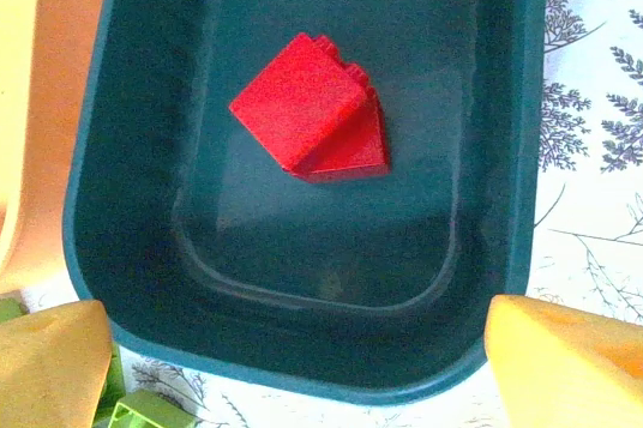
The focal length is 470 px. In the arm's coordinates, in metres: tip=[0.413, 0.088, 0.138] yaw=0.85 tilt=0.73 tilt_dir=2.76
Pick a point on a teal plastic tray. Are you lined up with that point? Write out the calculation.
Teal plastic tray: at (133, 97)
Spot straight below the gripper: (374, 288)
Error right in the picture: about -0.095 m
Error up in the picture: about 0.083 m
Picture right, in the arm's axes = (cos(yaw), sin(yaw)) = (cos(0.85), sin(0.85)) = (0.660, 0.751)
Picture up, in the arm's axes = (-sin(yaw), cos(yaw)) = (-0.751, 0.660)
Move = error right * picture right + error up * picture up = -0.095 * (0.660, 0.751) + 0.083 * (-0.751, 0.660) = (-0.125, -0.017) m
New position = tip + move = (0.413, 0.088) + (-0.125, -0.017) = (0.288, 0.071) m
Distance to move = sqrt((-0.125)^2 + (-0.017)^2) = 0.126 m
Lined up (within 0.02 m)? 0.126 >= 0.02, so no
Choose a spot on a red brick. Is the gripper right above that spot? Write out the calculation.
Red brick: at (307, 103)
Spot straight below the gripper: (374, 288)
Error right in the picture: about -0.011 m
Error up in the picture: about 0.065 m
Picture right, in the arm's axes = (cos(yaw), sin(yaw)) = (cos(0.85), sin(0.85)) = (0.660, 0.751)
Picture up, in the arm's axes = (-sin(yaw), cos(yaw)) = (-0.751, 0.660)
Move = error right * picture right + error up * picture up = -0.011 * (0.660, 0.751) + 0.065 * (-0.751, 0.660) = (-0.056, 0.035) m
New position = tip + move = (0.413, 0.088) + (-0.056, 0.035) = (0.357, 0.123) m
Distance to move = sqrt((-0.056)^2 + 0.035^2) = 0.066 m
Lined up (within 0.02 m)? 0.066 >= 0.02, so no
